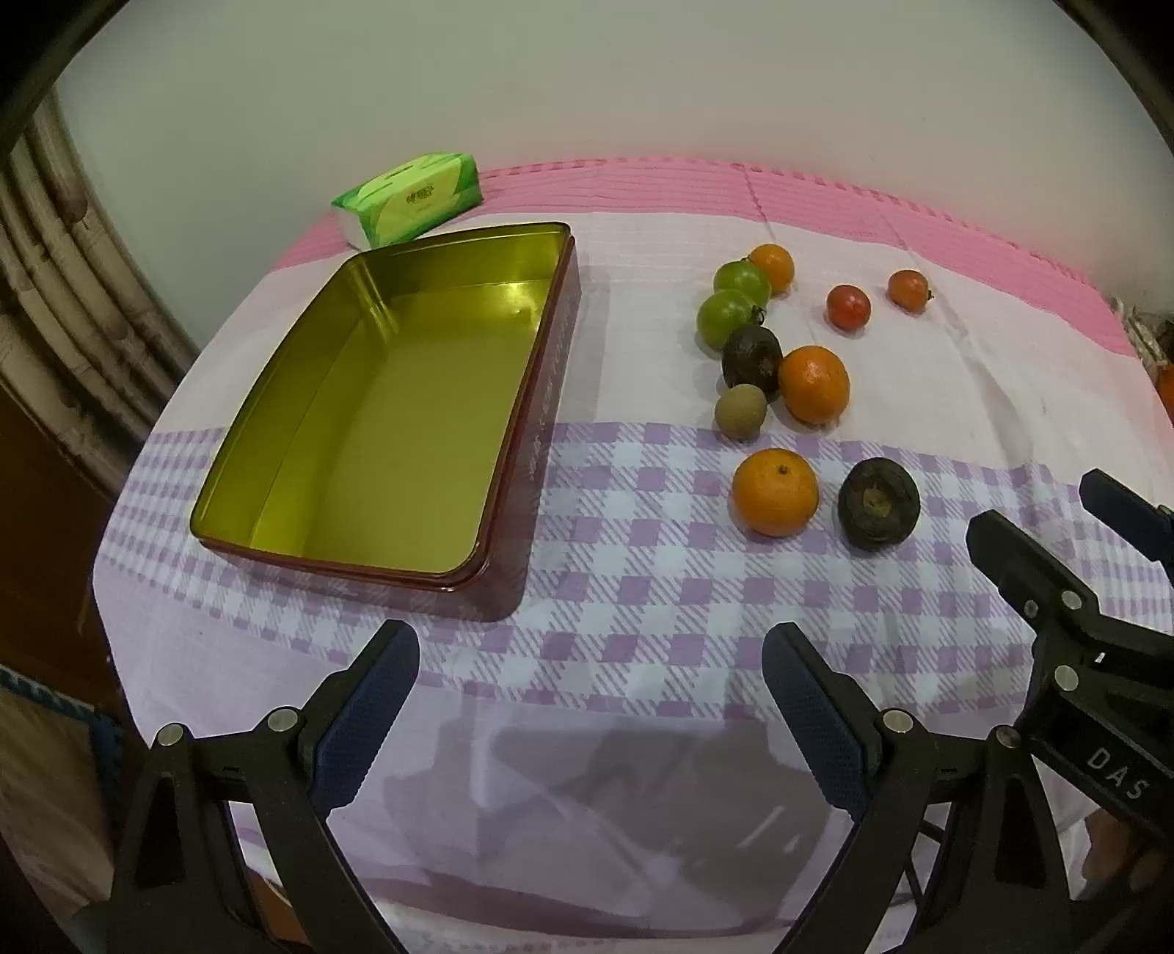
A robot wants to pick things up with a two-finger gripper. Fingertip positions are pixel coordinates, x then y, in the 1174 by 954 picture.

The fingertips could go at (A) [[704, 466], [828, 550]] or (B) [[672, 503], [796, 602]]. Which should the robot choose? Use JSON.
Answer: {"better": "A", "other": "misses"}

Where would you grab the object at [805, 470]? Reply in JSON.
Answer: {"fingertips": [[710, 470], [830, 534]]}

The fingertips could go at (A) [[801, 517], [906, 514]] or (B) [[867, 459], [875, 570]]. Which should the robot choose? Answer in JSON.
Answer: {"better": "B", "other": "blocked"}

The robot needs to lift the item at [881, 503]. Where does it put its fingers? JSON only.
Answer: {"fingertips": [[825, 466], [916, 559]]}

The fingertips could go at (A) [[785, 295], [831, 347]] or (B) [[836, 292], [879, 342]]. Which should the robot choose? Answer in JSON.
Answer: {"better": "B", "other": "misses"}

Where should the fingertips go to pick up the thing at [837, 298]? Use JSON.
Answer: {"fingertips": [[809, 299], [881, 333]]}

